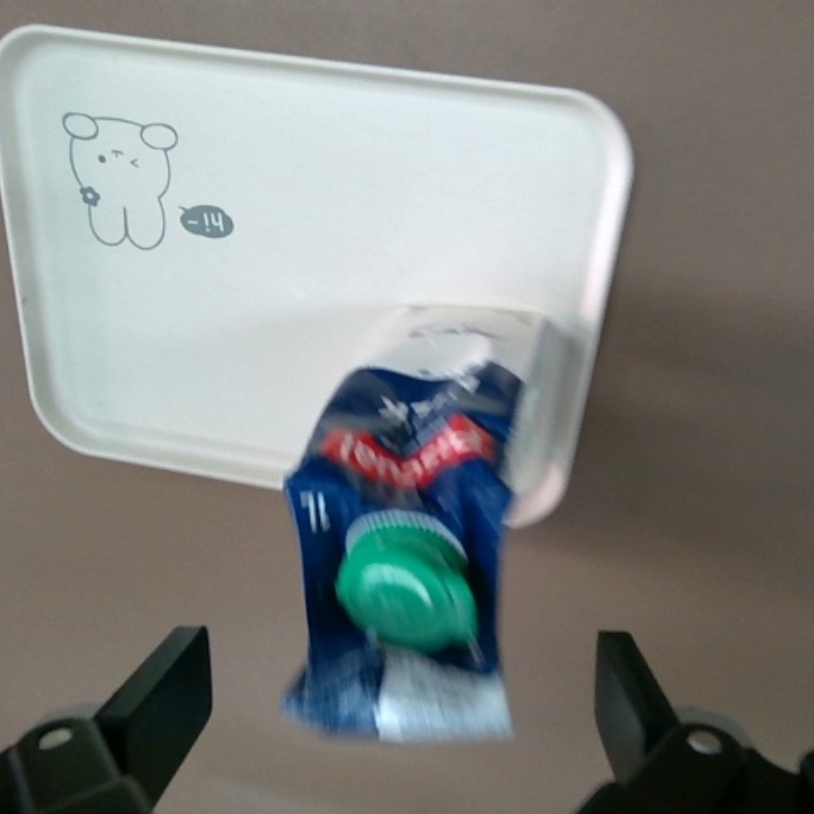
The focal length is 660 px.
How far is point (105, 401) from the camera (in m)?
0.385
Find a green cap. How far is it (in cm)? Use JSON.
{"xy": [402, 585], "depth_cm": 15.1}
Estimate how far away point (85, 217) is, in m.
0.345
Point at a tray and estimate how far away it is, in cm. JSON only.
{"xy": [224, 212], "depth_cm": 33.3}
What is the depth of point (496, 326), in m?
0.309
